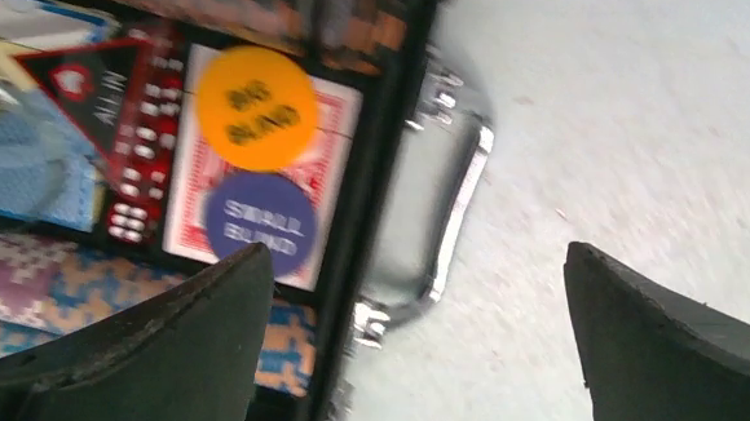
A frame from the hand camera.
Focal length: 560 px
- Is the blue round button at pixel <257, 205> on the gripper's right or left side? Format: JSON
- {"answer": "left"}
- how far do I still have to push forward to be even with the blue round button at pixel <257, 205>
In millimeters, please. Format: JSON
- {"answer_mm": 58}
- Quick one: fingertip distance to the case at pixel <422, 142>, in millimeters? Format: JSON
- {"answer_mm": 102}
